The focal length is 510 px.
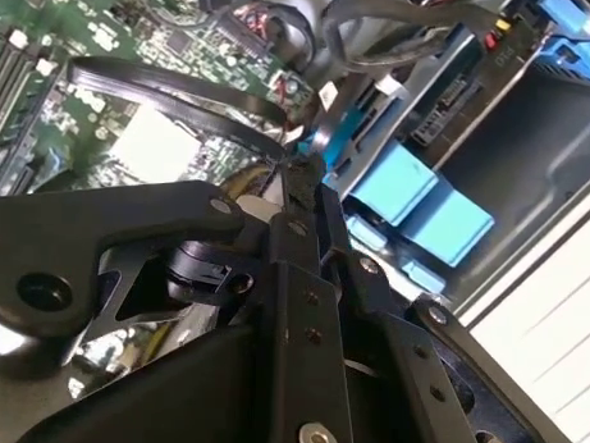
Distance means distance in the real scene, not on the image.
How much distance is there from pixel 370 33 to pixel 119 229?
269mm

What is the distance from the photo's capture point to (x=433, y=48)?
20.5 cm

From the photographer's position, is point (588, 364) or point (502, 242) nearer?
point (502, 242)

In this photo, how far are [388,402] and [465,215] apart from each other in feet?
0.437

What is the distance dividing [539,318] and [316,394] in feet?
1.228

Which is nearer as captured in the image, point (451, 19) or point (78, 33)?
point (451, 19)

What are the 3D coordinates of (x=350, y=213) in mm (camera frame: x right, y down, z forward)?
(22, -3, 205)

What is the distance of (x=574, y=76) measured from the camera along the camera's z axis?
0.788 feet

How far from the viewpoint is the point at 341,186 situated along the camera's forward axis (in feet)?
0.697

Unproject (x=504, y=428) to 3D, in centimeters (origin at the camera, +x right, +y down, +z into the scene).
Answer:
(3.9, 3.9, 9.5)

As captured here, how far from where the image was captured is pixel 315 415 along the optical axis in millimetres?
68

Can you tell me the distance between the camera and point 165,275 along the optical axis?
0.342ft

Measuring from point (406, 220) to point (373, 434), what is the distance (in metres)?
0.145

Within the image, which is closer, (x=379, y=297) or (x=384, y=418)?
(x=384, y=418)

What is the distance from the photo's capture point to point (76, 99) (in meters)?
0.321

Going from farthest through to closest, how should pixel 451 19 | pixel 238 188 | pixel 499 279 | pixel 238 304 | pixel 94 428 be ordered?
pixel 238 188 > pixel 499 279 > pixel 451 19 > pixel 238 304 > pixel 94 428

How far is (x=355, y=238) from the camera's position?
0.682 feet

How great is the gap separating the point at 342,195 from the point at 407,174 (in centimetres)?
2.6

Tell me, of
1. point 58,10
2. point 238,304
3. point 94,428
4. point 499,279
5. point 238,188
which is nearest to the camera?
point 94,428

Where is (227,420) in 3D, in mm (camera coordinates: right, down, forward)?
(-9, 28, 70)

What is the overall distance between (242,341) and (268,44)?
254mm

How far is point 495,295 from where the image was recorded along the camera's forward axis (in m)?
0.201

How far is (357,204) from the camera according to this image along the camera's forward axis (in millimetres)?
206
